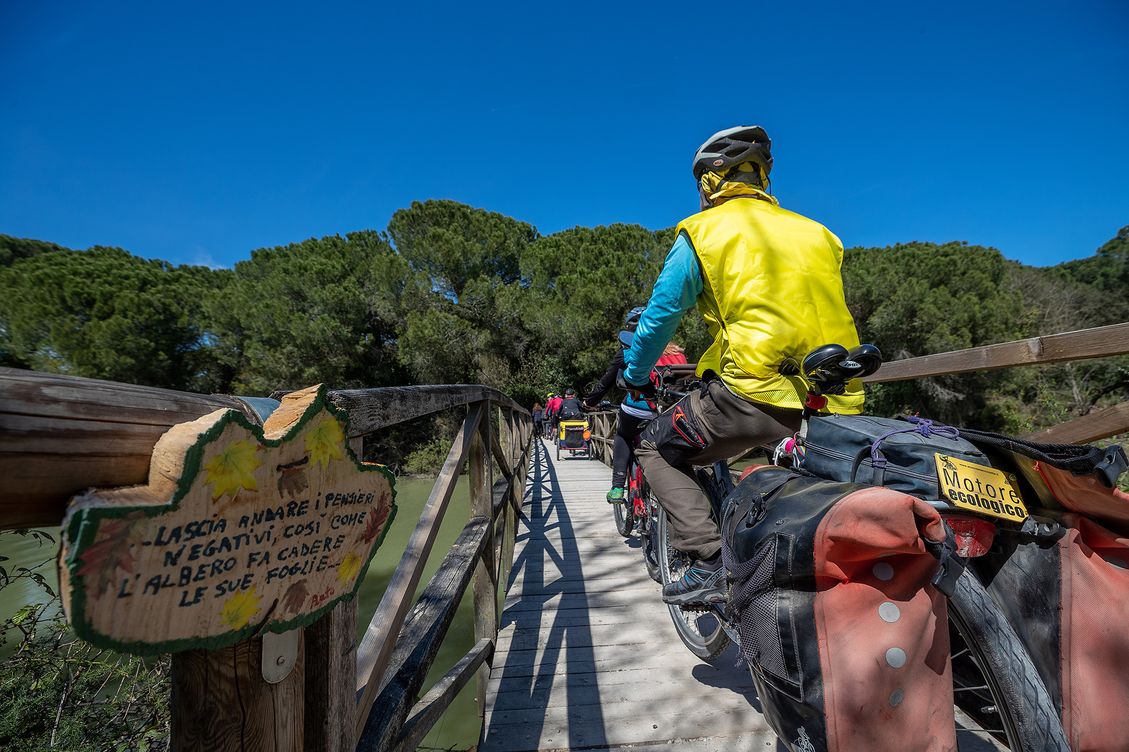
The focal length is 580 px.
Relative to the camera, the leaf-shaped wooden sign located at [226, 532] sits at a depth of 61.2 centimetres.
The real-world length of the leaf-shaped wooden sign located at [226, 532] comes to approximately 36.6 centimetres.
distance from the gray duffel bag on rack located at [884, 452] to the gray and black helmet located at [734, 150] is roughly 97.2 centimetres
